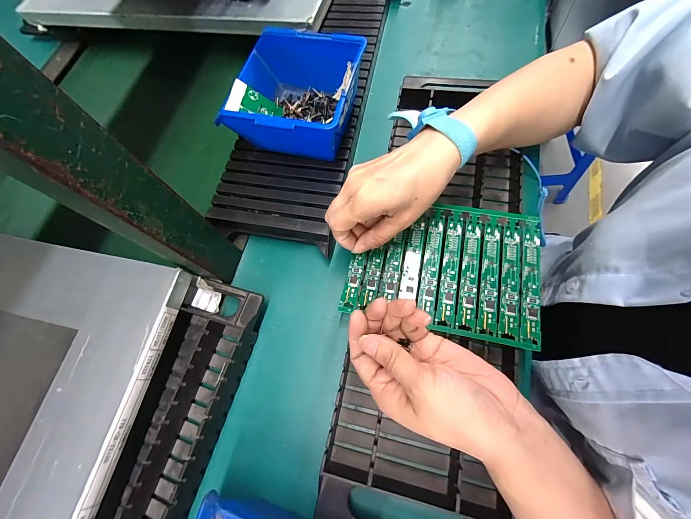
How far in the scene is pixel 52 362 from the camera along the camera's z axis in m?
0.26

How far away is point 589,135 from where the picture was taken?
27.2cm

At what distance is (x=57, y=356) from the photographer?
25.7 cm

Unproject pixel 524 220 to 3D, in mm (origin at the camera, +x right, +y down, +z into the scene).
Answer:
(166, -36, 272)

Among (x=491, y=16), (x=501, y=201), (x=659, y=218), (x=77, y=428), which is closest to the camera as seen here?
(x=659, y=218)

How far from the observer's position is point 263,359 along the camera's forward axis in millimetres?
291

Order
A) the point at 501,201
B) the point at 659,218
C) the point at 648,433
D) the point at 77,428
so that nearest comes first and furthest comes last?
1. the point at 648,433
2. the point at 659,218
3. the point at 77,428
4. the point at 501,201

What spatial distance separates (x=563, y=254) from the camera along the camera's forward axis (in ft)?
1.30

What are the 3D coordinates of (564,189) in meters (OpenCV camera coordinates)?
(0.797, -0.255, 1.073)

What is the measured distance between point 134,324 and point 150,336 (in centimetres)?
1.8

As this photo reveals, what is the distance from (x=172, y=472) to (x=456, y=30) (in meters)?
0.62

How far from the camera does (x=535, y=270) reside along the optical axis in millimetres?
255

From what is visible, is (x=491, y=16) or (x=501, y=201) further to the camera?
(x=491, y=16)

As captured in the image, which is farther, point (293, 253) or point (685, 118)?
point (293, 253)

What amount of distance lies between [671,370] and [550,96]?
0.720ft

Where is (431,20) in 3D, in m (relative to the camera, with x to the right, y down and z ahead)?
(0.125, -0.348, 0.429)

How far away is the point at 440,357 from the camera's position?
0.21 metres

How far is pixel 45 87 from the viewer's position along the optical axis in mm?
136

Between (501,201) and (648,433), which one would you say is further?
(501,201)

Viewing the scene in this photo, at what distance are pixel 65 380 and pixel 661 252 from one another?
44.9cm

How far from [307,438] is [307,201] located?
22.2cm

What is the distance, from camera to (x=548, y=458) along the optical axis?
0.17 metres

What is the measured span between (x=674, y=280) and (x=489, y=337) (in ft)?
0.37
